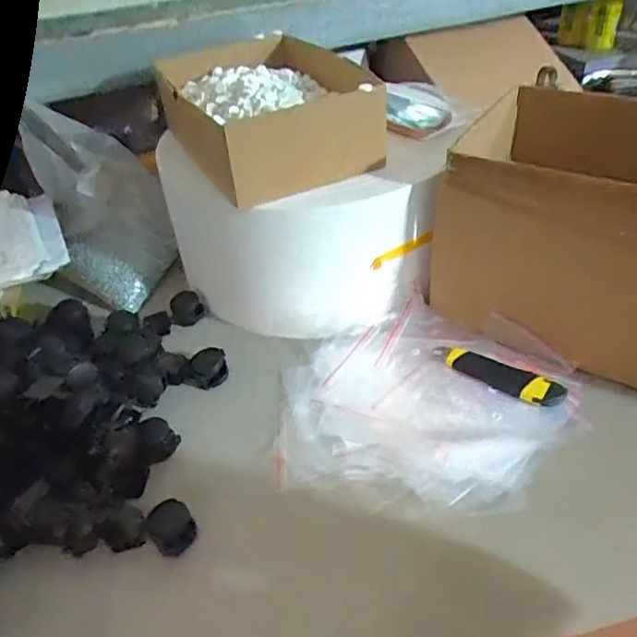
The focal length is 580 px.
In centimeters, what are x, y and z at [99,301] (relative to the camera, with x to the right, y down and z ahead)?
(-34.6, -2.7, 92.2)

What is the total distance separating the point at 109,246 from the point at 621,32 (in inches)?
53.88

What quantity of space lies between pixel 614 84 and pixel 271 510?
112.1 centimetres

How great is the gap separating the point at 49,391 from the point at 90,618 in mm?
235

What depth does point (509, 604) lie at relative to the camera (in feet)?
1.667

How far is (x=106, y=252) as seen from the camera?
0.893 m

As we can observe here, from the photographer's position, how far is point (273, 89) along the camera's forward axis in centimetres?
76.8

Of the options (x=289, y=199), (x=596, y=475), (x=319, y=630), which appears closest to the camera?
(x=319, y=630)

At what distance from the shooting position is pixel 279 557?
0.556 m

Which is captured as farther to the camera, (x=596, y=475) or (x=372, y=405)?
(x=372, y=405)

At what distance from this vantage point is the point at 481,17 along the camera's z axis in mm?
1103

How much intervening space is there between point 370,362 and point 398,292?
10.2cm

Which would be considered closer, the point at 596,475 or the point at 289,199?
the point at 596,475

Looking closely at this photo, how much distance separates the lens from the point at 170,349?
0.814m

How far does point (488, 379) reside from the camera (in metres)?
0.703

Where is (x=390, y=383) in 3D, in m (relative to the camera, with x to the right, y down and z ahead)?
(0.088, 0.080, 0.719)

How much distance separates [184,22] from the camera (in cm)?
89.3

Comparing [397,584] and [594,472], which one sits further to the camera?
[594,472]

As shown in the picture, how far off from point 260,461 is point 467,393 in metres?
0.250

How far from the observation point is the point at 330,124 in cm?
66.7

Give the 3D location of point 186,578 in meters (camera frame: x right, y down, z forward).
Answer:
(-0.124, 0.245, 0.551)

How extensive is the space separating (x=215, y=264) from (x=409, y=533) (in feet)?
1.326

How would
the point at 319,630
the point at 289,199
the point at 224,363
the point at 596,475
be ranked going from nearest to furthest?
the point at 319,630 < the point at 596,475 < the point at 289,199 < the point at 224,363
